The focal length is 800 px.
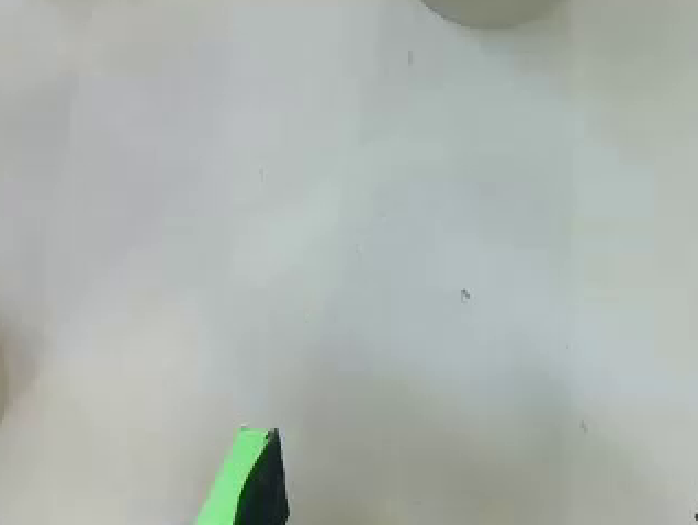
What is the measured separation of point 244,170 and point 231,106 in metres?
0.023

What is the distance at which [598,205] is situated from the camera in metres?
0.259

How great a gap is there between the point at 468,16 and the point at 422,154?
5.0cm

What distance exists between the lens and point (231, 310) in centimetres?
25.6

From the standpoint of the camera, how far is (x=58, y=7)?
10.44 inches

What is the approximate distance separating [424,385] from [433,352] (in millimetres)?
11

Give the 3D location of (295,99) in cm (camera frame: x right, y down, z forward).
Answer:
(-1.9, -5.4, 26.2)

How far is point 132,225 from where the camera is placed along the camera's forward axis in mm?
258

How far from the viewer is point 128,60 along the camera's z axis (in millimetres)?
263

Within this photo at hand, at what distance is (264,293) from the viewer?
0.257m

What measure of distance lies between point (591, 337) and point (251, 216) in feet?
0.395

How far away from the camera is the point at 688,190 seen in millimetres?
259

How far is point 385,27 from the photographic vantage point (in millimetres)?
265

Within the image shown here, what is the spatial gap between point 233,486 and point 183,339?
142mm

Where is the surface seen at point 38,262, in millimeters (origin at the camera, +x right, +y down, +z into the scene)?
(-107, 1, 257)

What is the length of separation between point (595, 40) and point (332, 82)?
0.096 metres

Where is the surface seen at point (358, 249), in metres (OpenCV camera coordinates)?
(0.003, -0.004, 0.258)

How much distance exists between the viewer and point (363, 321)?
0.256m
